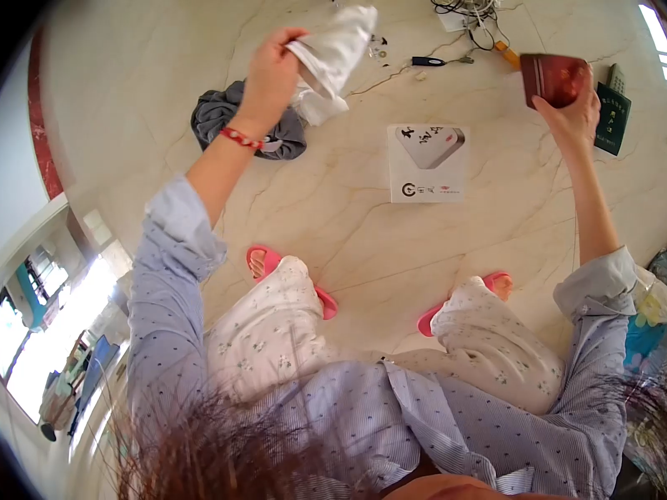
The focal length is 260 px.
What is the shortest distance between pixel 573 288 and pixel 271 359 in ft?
1.202

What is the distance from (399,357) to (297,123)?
44.8cm

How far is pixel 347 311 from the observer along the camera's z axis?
64.5 cm

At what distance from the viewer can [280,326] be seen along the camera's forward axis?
0.286m

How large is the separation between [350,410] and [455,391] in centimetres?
11.4

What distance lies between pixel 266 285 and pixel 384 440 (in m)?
0.258

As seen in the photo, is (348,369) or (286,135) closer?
(348,369)

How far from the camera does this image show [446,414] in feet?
0.582

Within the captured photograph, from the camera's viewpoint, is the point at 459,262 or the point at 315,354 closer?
the point at 315,354

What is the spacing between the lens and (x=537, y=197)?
1.204ft

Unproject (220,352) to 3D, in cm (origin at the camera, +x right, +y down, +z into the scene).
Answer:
(-10.9, 9.5, 21.4)

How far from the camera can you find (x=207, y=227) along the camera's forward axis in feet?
0.791

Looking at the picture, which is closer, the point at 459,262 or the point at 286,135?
the point at 286,135

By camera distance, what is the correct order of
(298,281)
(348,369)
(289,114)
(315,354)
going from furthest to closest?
(298,281) > (289,114) > (315,354) > (348,369)

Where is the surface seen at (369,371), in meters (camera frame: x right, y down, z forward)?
(0.035, 0.124, 0.241)

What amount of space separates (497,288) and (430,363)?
26.2 cm

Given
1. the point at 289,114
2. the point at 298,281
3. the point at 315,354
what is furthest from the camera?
the point at 298,281

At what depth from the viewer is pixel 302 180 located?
0.467 metres

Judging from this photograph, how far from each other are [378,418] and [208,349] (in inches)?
6.48

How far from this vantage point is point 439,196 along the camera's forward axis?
14.75 inches

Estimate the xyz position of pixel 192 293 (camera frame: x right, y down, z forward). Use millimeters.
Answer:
(-152, 44, 243)

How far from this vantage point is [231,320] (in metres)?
0.268

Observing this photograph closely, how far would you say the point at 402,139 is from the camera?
0.341 metres
